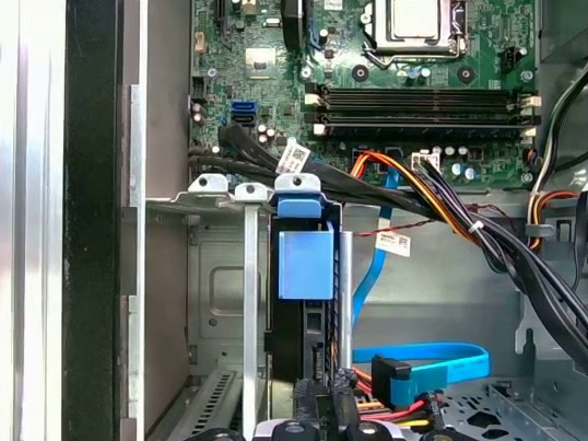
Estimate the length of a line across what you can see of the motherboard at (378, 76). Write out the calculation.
Actual size ≈ 24.1 cm
Edges: (192, 76), (533, 76)
Size in pixels = 533 − 192 = 341 px
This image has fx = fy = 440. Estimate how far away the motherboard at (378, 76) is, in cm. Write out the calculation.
Distance = focal length × actual size / size in pixels = 440 × 24.1 / 341 = 31.1 cm
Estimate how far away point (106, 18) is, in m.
0.150
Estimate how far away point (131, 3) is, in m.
0.155
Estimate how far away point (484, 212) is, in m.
0.314
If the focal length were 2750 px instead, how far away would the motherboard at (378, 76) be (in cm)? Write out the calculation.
Distance = focal length × actual size / size in pixels = 2750 × 24.1 / 341 = 194.4 cm
